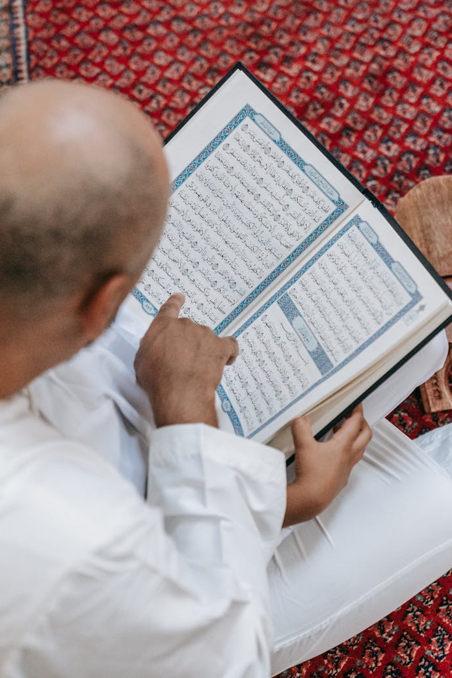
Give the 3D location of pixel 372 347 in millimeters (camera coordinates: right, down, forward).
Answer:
(178, 10, 773)

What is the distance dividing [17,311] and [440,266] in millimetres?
948

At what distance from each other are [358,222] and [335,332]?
0.14 meters

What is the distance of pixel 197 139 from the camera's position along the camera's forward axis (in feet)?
3.03

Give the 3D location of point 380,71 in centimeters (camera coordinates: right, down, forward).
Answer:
(41, -71, 169)

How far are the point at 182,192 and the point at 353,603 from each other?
64 cm

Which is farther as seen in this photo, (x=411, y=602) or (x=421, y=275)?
(x=411, y=602)

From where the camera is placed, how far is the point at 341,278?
83 centimetres

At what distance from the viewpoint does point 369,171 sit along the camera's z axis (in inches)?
62.8

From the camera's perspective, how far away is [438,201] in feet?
4.21

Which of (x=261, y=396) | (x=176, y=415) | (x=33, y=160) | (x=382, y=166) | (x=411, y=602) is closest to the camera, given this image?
(x=33, y=160)

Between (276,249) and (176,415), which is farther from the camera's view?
(276,249)

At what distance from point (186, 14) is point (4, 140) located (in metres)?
1.57

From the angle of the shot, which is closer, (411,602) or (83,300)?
(83,300)

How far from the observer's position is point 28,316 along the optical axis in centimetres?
53

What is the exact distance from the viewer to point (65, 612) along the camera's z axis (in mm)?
490

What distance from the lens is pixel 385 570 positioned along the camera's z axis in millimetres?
892

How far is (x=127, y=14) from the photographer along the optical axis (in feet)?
6.15

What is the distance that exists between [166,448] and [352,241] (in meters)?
0.36

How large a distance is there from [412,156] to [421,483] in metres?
0.96

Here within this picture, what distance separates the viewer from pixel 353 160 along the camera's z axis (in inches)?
63.4

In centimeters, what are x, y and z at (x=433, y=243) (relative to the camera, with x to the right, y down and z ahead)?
(41, -19, 127)

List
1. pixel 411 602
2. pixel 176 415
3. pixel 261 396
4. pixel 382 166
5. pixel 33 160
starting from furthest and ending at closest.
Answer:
pixel 382 166, pixel 411 602, pixel 261 396, pixel 176 415, pixel 33 160
